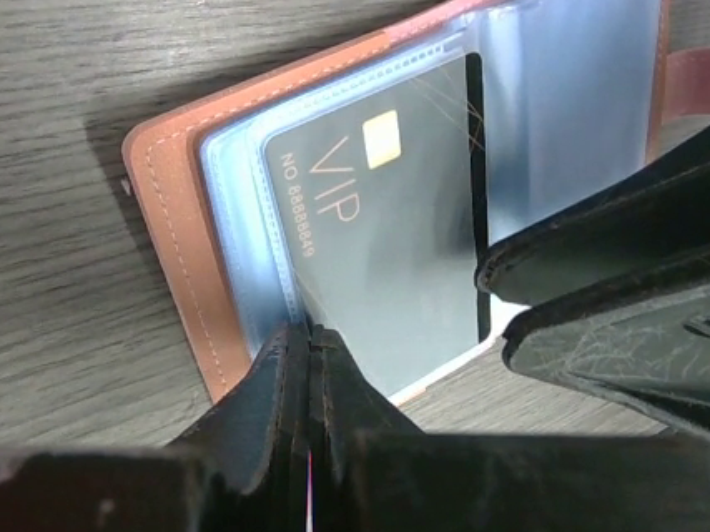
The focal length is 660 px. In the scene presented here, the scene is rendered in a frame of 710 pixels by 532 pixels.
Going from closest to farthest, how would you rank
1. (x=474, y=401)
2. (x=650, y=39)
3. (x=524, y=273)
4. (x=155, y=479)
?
(x=155, y=479) < (x=524, y=273) < (x=650, y=39) < (x=474, y=401)

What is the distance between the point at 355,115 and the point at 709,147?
0.08 meters

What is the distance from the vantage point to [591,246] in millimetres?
154

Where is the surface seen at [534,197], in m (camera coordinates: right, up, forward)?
(0.049, 0.019, 0.180)

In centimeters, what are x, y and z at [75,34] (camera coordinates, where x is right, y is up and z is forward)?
(-4.7, 3.9, 10.6)

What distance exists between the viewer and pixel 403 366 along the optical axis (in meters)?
0.17

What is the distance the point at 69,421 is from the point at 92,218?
0.04m

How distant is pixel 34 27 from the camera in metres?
0.10

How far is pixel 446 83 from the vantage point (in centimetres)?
14.8

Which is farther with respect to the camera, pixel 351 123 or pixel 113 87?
pixel 351 123

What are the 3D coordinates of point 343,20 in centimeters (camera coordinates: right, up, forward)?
(-0.2, 5.1, 13.5)

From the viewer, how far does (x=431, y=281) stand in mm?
167

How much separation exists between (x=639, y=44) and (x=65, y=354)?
6.58 inches

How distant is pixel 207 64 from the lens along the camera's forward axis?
12.1cm

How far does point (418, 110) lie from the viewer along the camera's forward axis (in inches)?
5.74

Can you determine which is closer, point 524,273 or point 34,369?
point 34,369

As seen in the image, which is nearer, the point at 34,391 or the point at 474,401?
the point at 34,391

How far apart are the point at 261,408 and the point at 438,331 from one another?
0.292 feet

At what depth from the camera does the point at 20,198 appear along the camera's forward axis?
0.11 m

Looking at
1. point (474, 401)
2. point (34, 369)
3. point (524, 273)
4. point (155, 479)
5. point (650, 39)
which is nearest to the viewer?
point (155, 479)

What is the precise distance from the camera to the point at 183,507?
32mm

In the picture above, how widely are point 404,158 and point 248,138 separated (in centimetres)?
3.9

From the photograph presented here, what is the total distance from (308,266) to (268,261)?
10mm
